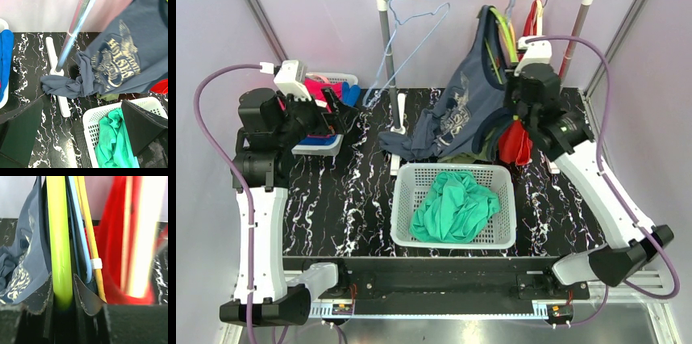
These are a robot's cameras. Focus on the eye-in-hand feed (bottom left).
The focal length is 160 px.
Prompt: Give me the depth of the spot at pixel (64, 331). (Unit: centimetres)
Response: Approx. 10.5 cm.

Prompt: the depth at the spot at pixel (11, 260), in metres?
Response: Approx. 0.486 m.

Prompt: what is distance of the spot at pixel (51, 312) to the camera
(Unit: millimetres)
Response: Approx. 76 mm.

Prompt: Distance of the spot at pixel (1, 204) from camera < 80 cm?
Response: Yes.

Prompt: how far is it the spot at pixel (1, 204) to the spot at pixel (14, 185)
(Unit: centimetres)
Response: Approx. 12.1 cm.

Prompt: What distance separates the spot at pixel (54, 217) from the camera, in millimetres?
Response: Approx. 101 mm.

